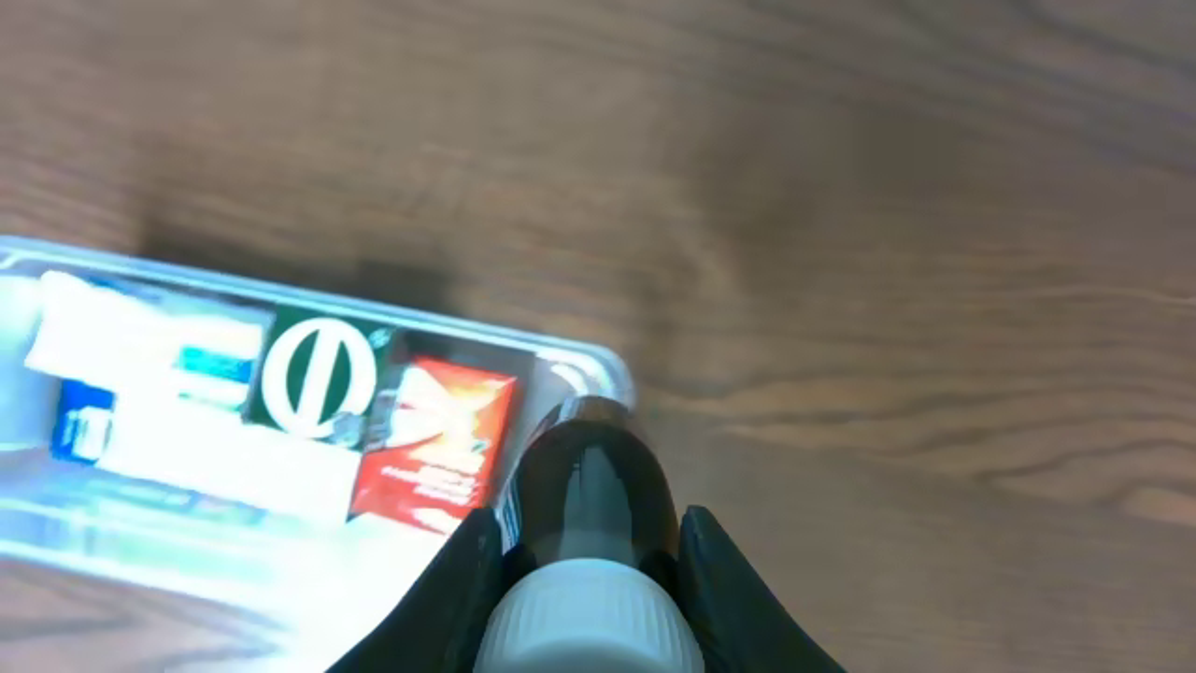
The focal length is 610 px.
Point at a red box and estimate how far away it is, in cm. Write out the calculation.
Location: (425, 473)
Opposite edges: (413, 524), (453, 365)
Size in pixels = √((453 − 413)² + (524 − 365)²) = 164 px
Physical size ≈ 8.4 cm
Depth = focal length × physical size ÷ size in pixels = 610 × 8.4 ÷ 164 = 31.2 cm
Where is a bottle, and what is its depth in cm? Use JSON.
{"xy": [587, 617], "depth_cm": 6.7}
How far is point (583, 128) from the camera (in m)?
0.350
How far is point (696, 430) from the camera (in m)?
0.345
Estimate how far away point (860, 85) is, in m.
0.345
